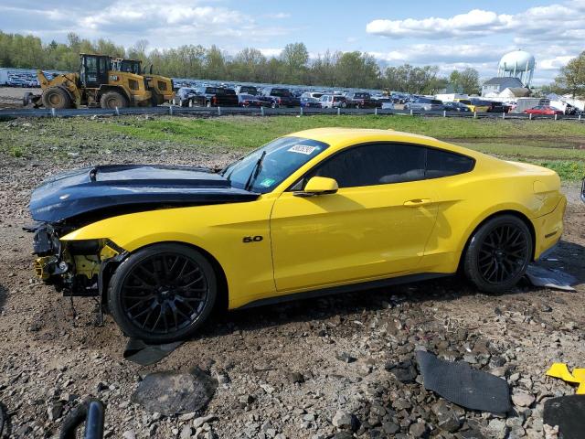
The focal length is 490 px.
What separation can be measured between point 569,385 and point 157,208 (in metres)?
3.18

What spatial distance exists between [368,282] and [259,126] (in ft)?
69.6

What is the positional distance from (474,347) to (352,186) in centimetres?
161

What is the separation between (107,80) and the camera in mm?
25047

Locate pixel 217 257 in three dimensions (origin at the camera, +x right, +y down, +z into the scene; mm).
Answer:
(-570, 287, 3707)

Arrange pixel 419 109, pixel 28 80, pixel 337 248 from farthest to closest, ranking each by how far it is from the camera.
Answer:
pixel 28 80 → pixel 419 109 → pixel 337 248

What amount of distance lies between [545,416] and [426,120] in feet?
110

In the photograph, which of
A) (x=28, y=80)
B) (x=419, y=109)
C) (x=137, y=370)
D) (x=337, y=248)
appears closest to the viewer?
(x=137, y=370)

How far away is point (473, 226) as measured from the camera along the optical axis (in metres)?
4.57

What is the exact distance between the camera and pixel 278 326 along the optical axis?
407 cm

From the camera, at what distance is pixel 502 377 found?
3.45m

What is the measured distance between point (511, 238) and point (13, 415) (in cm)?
433

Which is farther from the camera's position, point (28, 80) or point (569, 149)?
point (28, 80)

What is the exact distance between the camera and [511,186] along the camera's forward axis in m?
4.70

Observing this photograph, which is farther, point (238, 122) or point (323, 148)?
point (238, 122)

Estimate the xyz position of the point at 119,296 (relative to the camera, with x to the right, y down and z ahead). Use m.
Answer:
(-1.25, 0.56, 3.53)

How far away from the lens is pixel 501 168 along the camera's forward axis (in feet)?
15.8

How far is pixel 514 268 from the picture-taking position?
4.83 metres

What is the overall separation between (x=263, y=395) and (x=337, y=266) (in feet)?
4.30

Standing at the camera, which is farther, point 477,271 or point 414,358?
point 477,271

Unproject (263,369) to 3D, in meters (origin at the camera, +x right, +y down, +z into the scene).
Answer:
(-0.20, 1.05, 3.46)

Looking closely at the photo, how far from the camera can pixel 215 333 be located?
153 inches

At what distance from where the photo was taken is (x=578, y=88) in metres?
77.8
